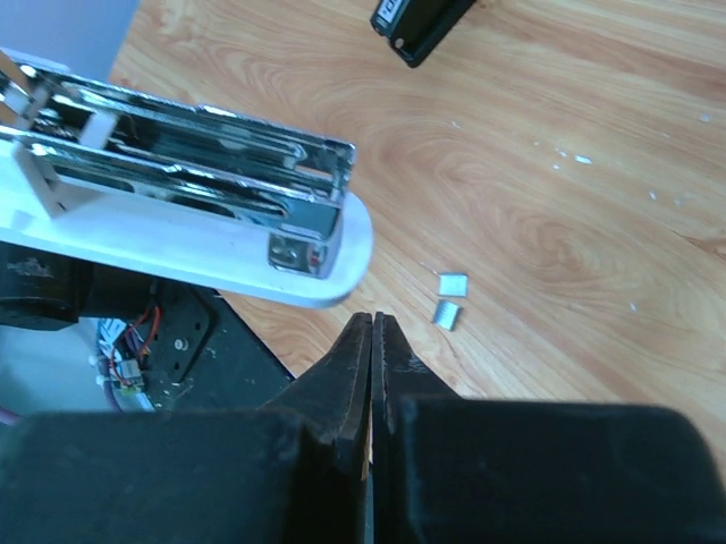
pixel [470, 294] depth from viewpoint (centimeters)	27
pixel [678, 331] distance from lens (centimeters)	21
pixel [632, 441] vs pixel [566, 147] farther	pixel [566, 147]
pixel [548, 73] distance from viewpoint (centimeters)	26
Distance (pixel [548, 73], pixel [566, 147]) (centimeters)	5
